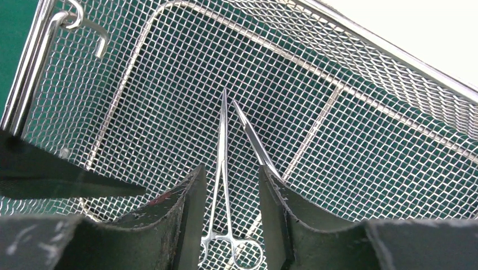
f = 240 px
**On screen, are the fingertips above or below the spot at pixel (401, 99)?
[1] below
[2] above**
1

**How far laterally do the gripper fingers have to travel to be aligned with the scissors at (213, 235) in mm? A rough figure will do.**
Left by 19mm

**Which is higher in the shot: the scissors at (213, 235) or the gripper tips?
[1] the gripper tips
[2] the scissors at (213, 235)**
1

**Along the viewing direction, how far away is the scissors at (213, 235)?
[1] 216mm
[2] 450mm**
1

